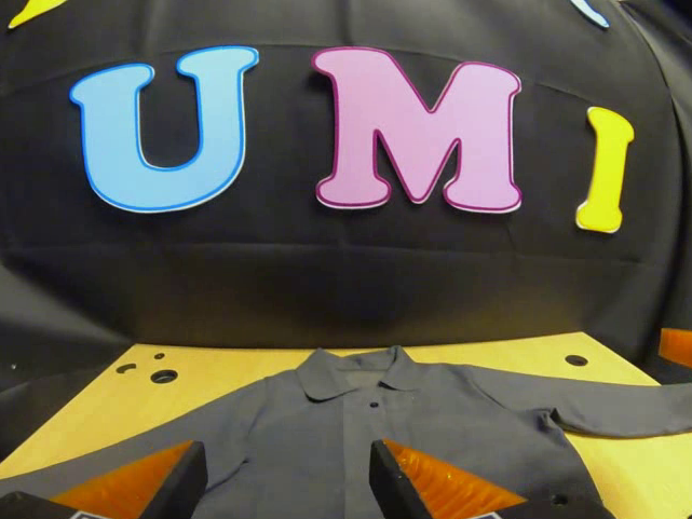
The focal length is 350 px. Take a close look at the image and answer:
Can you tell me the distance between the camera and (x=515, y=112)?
519 mm

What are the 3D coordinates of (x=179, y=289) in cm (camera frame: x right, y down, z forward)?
(-30.4, 6.0, 58.0)

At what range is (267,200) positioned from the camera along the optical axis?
534 mm

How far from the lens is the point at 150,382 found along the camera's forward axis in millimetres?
499

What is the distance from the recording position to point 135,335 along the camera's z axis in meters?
0.623

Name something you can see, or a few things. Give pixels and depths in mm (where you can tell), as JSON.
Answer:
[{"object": "grey collared long-sleeved shirt", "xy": [292, 458], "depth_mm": 345}, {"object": "yellow wooden table", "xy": [637, 479]}]

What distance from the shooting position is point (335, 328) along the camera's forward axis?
647mm

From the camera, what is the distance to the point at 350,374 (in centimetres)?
53.5

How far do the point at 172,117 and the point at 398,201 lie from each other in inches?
15.77

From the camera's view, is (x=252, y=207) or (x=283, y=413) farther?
(x=252, y=207)

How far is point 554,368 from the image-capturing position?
21.62 inches

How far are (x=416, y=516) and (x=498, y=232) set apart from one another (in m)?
0.589

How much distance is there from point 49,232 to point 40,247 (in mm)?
49

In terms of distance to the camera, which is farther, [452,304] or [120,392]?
[452,304]

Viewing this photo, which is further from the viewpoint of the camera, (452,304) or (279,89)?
(452,304)

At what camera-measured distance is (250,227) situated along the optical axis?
546 millimetres

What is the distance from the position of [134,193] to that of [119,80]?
243 mm

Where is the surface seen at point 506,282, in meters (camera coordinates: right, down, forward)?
(0.321, 0.043, 0.632)
